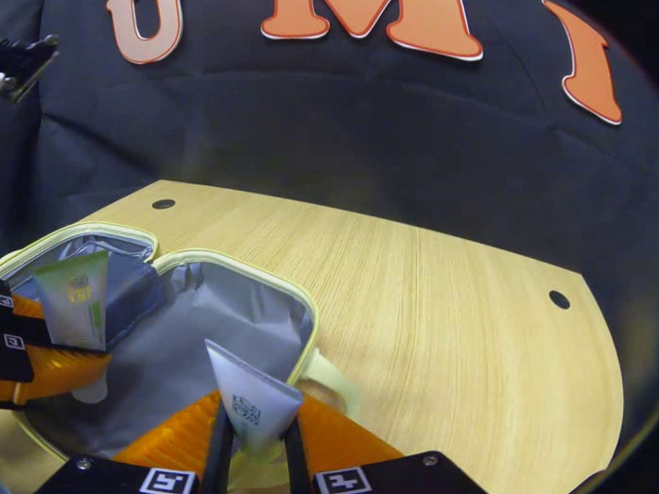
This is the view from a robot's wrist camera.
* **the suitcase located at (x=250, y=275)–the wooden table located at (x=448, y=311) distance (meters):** 0.283
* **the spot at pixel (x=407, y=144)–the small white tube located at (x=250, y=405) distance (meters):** 0.510
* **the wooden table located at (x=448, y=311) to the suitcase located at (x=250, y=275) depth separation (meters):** 0.079
